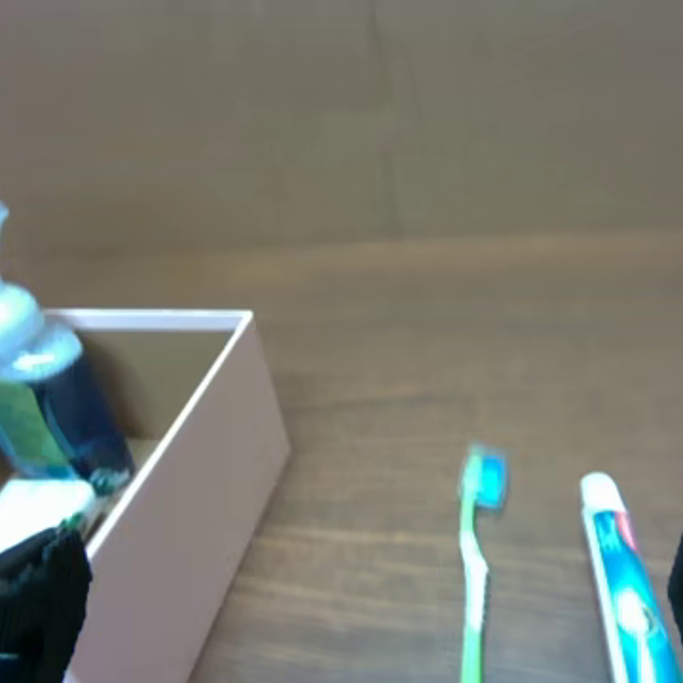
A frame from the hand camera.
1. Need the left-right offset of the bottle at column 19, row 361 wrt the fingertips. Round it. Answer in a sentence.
The off-center distance of the bottle at column 19, row 361 from the gripper centerline is 19cm to the left.
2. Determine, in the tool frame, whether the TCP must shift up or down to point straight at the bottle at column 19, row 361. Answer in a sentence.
In gripper coordinates, pointing straight at the bottle at column 19, row 361 requires the gripper to move down.
